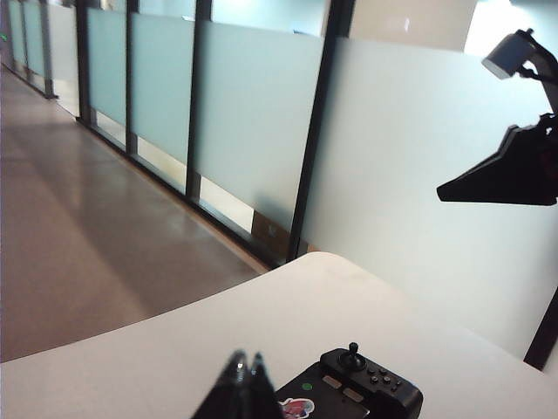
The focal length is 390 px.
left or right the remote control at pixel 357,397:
Right
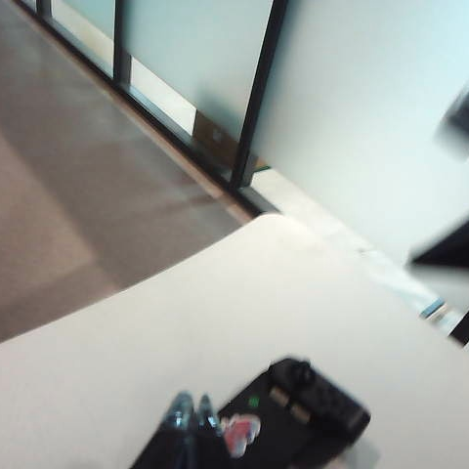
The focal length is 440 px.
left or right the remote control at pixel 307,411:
Right
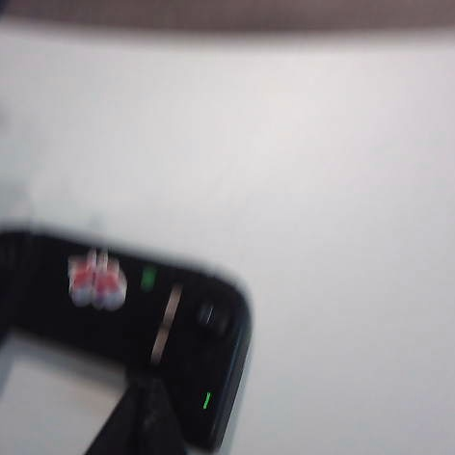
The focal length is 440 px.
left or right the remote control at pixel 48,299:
Left
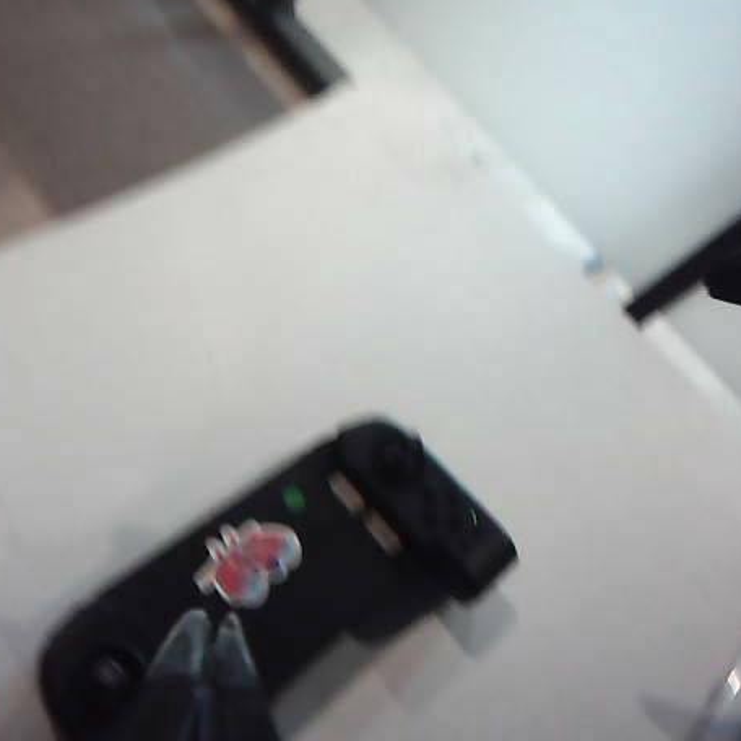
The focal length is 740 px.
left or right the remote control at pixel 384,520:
Right
